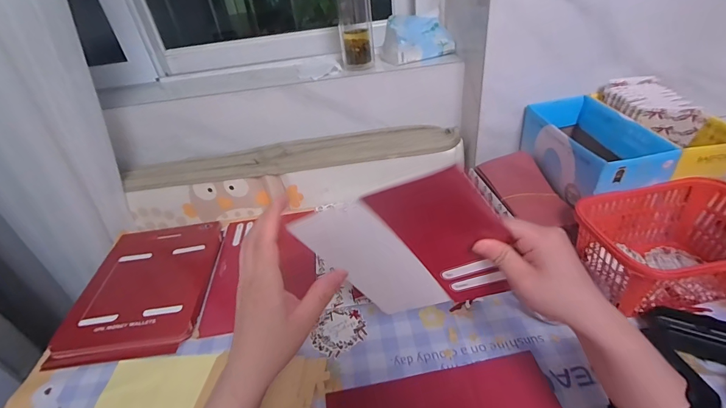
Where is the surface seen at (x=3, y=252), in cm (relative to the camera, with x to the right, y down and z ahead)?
(-70.2, 9.5, 69.8)

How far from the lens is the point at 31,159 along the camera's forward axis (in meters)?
0.584

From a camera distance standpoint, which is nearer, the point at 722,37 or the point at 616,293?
the point at 616,293

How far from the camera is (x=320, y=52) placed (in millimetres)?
850

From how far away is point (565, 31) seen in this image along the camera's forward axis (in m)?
0.592

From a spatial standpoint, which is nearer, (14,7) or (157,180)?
(14,7)

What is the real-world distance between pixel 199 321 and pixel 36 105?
1.356 feet

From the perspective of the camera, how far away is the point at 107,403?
0.448 meters

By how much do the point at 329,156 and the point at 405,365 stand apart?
1.324ft

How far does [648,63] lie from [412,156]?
459 mm

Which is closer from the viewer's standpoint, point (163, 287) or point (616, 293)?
point (616, 293)

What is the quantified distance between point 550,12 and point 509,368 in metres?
0.539

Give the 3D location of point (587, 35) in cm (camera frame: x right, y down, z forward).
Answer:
(37.8, -28.3, 60.0)

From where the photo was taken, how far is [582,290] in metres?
0.275

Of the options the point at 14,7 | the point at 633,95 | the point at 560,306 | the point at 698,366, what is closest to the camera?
the point at 560,306

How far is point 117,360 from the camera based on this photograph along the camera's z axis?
494 mm

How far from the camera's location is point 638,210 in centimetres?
53.2

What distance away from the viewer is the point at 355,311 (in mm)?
519

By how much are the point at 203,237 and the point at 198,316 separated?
7.01 inches

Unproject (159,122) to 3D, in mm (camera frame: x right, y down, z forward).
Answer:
(-415, -166, 729)

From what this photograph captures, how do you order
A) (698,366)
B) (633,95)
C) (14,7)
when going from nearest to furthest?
(698,366) < (14,7) < (633,95)

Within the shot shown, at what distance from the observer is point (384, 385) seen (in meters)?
0.432

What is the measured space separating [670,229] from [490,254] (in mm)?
440
